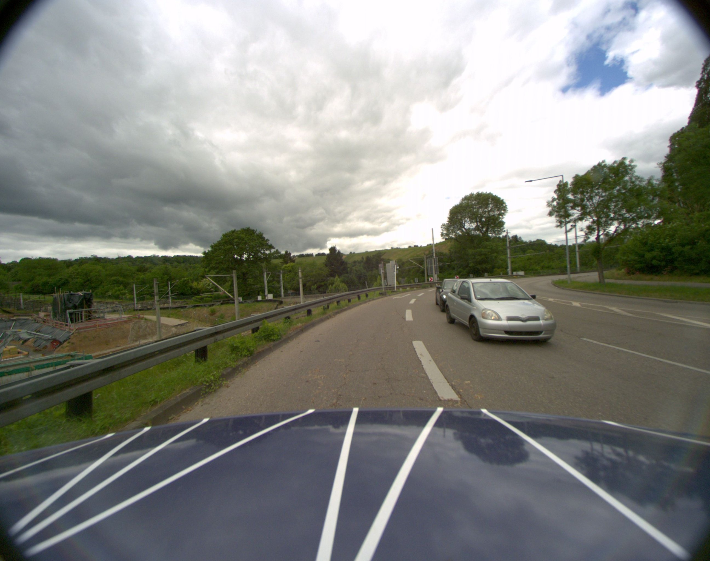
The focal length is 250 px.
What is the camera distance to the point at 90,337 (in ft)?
109

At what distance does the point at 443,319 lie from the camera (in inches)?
396

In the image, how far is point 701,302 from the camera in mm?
11298

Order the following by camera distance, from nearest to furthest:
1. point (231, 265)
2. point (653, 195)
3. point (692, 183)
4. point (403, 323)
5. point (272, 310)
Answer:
point (403, 323)
point (692, 183)
point (653, 195)
point (272, 310)
point (231, 265)

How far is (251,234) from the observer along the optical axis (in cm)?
6838

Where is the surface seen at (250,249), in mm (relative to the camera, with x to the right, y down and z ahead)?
(-25498, -8022, 60119)

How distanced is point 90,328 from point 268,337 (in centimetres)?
4623

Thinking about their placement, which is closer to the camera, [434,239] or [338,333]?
[338,333]

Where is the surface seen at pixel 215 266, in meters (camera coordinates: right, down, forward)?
(-34.25, -4.22, 60.87)

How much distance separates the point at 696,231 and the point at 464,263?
55.5m

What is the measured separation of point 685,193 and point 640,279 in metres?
16.3

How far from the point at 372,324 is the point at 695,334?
29.3 ft

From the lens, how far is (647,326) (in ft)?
25.5

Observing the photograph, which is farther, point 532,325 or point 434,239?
point 434,239

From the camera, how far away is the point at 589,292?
59.9 feet

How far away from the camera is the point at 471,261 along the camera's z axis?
7009 cm

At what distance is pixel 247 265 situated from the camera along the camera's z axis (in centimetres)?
6363

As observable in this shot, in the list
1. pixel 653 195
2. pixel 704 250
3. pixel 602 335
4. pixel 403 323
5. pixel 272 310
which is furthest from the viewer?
pixel 272 310

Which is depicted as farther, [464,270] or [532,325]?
[464,270]

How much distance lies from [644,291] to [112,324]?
5906cm

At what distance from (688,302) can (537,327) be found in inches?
537

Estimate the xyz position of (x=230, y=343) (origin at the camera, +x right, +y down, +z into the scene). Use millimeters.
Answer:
(-2602, 1230, 5147)

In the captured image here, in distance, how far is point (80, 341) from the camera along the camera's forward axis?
31.9m
